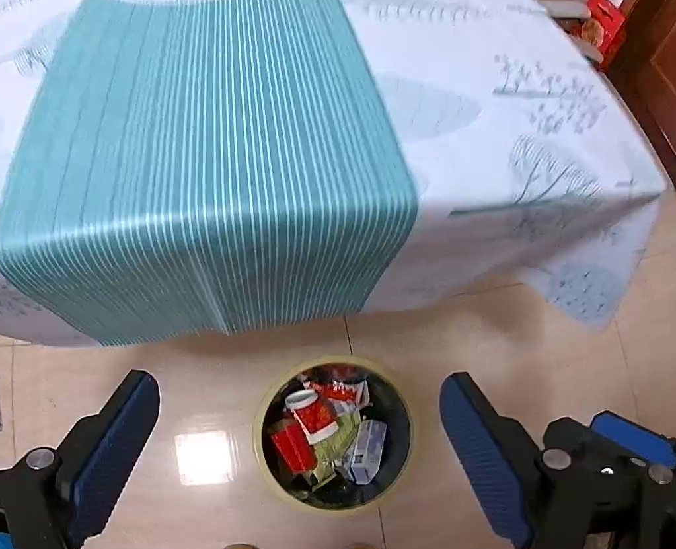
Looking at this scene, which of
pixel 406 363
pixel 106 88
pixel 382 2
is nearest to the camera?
pixel 106 88

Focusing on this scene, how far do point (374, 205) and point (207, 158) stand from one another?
9.0cm

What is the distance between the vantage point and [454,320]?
919mm

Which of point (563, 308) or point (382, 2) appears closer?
point (382, 2)

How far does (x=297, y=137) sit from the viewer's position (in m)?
0.213

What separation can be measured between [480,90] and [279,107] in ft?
0.471

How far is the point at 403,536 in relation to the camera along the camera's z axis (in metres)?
0.719

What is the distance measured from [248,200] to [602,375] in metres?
1.115

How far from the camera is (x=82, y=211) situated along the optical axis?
7.00 inches

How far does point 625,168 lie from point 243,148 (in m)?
0.283

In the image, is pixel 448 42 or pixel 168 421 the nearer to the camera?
pixel 448 42

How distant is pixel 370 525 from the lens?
2.369 feet

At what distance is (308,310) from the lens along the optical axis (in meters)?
0.309

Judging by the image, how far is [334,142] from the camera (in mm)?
215

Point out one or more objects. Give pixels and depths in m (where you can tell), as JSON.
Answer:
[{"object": "trash bin", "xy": [275, 477]}, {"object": "tiled floor", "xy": [193, 386], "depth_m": 0.776}, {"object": "table", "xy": [478, 64], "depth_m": 0.270}]

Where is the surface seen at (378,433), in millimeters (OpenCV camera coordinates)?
(75, 276, 671)

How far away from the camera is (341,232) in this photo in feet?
0.686

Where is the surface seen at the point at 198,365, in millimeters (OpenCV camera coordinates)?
(-285, 189, 795)
